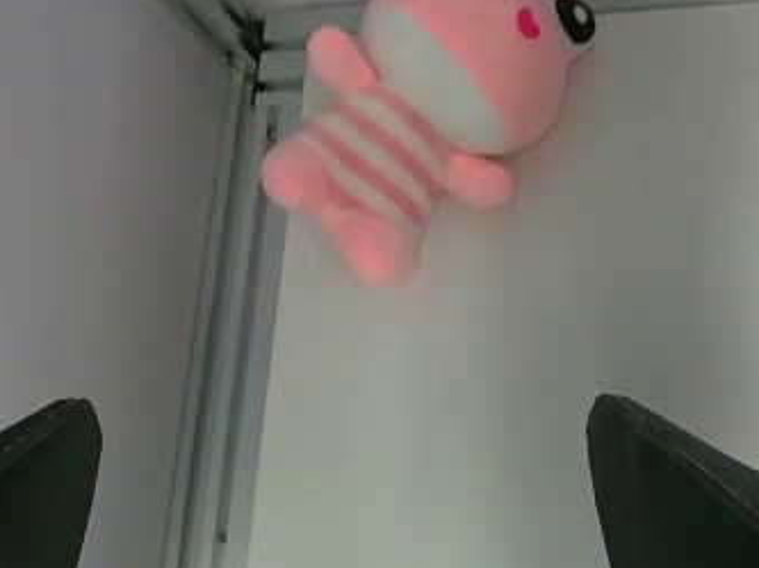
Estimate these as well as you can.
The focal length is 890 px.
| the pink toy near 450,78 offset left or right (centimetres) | right 5.6 |
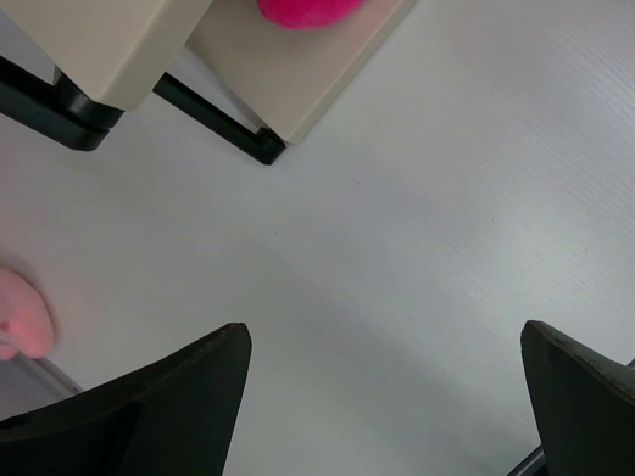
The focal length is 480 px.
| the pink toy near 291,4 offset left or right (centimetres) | left 5.8 |
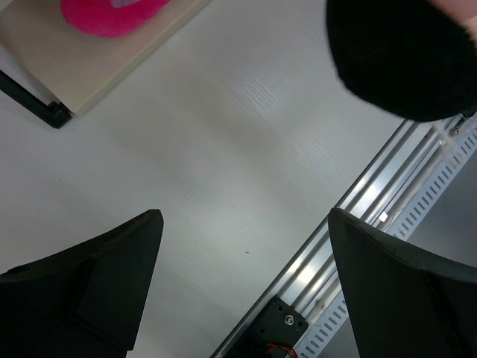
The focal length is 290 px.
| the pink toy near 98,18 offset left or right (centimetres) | left 13.7 |
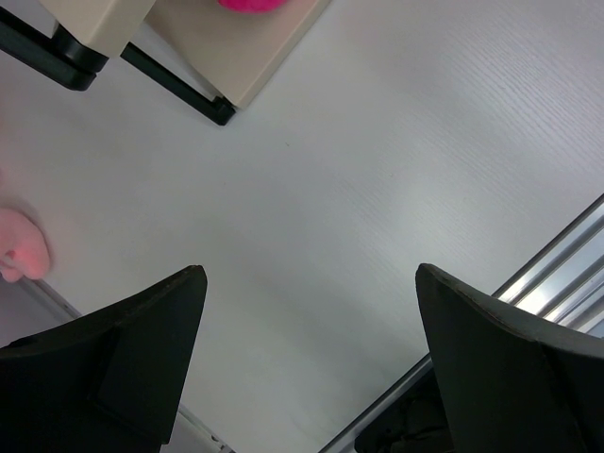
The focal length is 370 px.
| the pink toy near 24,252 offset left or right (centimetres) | left 34.4 |
